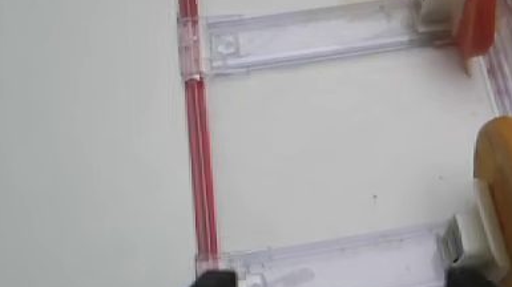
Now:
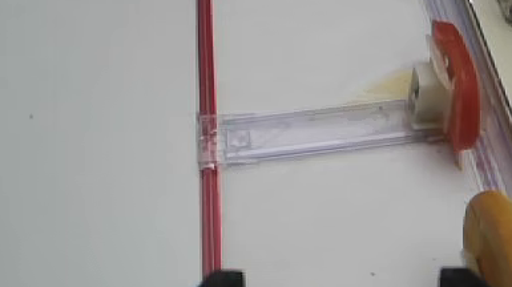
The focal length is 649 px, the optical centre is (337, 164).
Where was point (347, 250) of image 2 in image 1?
[348, 170]
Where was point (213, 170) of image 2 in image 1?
[198, 82]
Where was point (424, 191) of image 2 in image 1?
[431, 103]
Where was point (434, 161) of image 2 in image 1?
[441, 67]
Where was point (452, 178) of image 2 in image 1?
[461, 87]
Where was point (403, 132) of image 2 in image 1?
[407, 35]
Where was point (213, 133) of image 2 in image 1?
[196, 39]
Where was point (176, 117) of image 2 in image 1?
[153, 19]
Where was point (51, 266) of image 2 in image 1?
[29, 191]
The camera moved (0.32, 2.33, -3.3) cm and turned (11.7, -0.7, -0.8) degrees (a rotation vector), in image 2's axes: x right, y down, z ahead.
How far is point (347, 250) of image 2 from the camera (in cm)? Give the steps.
Match in image 1: (348, 170)
Lens distortion: small
Without the rotation = (348, 170) rotated by (-11.7, 0.7, 0.8) degrees = (355, 305)
Parallax in y = 305 − 250 = 55 px
Pixels from centre = 305 − 164 = 141 px
Depth = (focal length × move down − pixels from centre × move ahead) / parallax = (649 × 2.33 − 141 × (-3.3)) / 55 = (1512.17 − (-465.3)) / 55 = 1977.47 / 55 = 36.0 cm
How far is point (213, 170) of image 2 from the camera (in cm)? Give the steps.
Match in image 1: (198, 82)
Lens distortion: small
Without the rotation = (198, 82) rotated by (-11.7, 0.7, 0.8) degrees = (207, 213)
Parallax in y = 213 − 170 = 43 px
Pixels from centre = 213 − 164 = 49 px
Depth = (focal length × move down − pixels from centre × move ahead) / parallax = (649 × 2.33 − 49 × (-3.3)) / 43 = (1512.17 − (-161.7)) / 43 = 1673.87 / 43 = 38.9 cm
